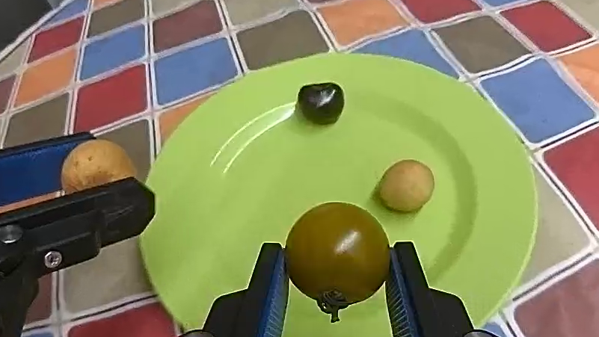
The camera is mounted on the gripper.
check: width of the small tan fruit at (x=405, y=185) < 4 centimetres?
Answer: yes
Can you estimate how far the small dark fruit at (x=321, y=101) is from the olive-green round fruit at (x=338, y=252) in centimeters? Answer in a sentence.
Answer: Between the olive-green round fruit at (x=338, y=252) and the small dark fruit at (x=321, y=101), the distance is 18.2 centimetres.
